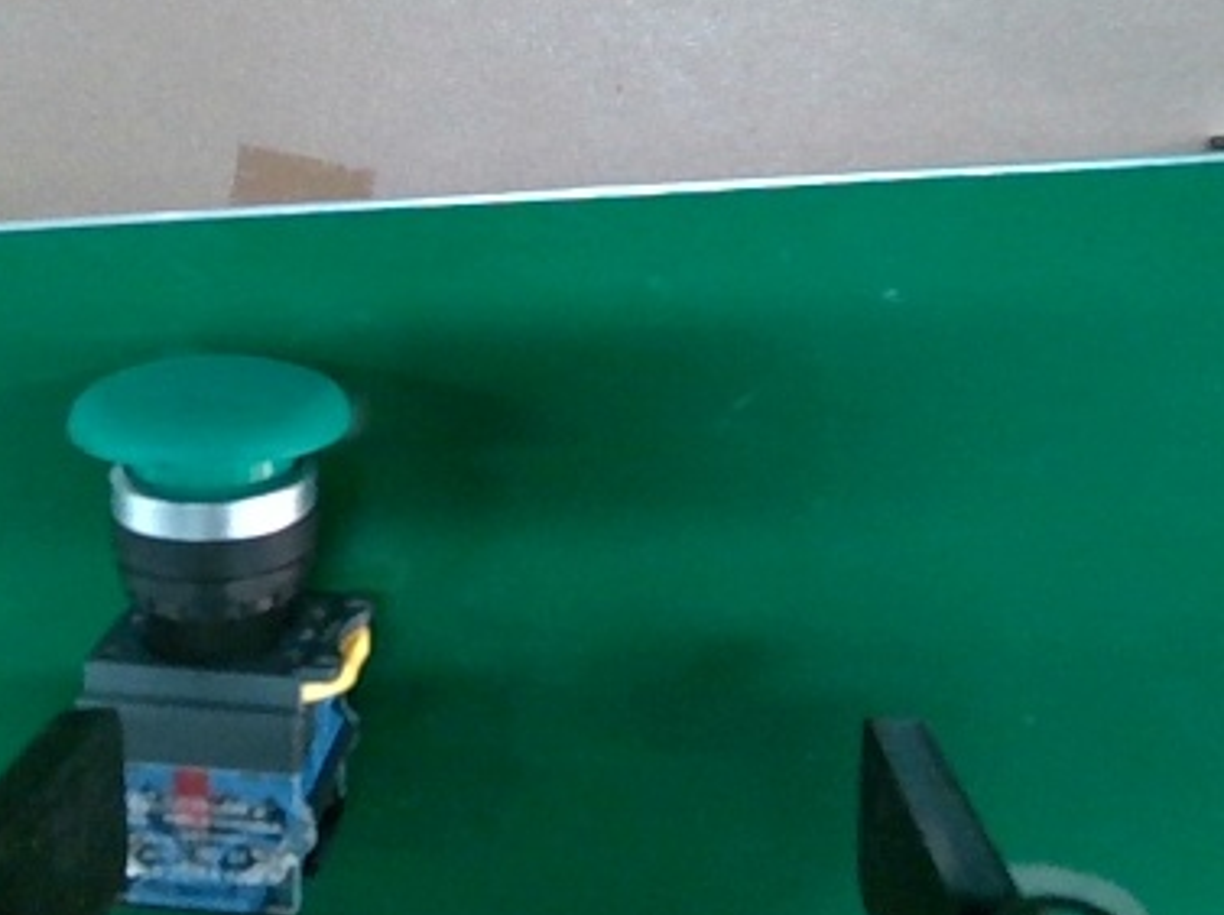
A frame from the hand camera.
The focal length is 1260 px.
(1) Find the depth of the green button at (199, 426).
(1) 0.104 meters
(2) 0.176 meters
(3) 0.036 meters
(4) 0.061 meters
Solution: 2
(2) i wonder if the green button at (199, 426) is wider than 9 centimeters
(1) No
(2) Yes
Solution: 1
